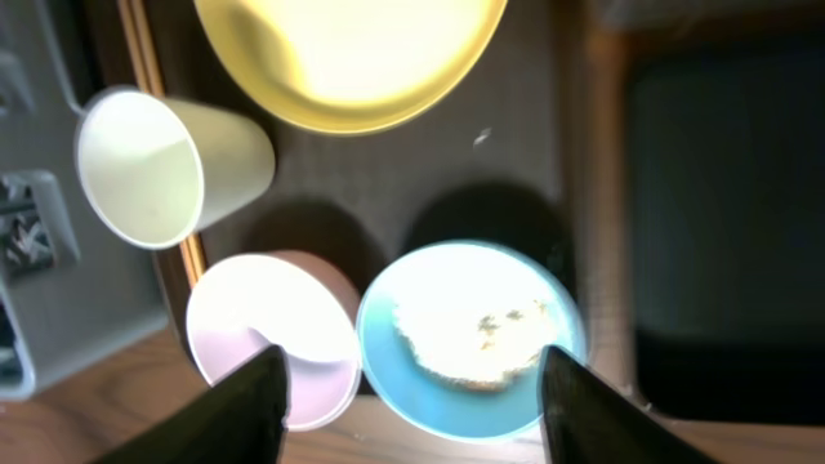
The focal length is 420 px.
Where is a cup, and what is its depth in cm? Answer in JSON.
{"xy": [175, 156], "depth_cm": 25.7}
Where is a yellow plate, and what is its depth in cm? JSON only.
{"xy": [344, 63], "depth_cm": 25.1}
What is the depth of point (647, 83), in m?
0.216
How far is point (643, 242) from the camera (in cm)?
23.5
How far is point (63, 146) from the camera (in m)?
0.265
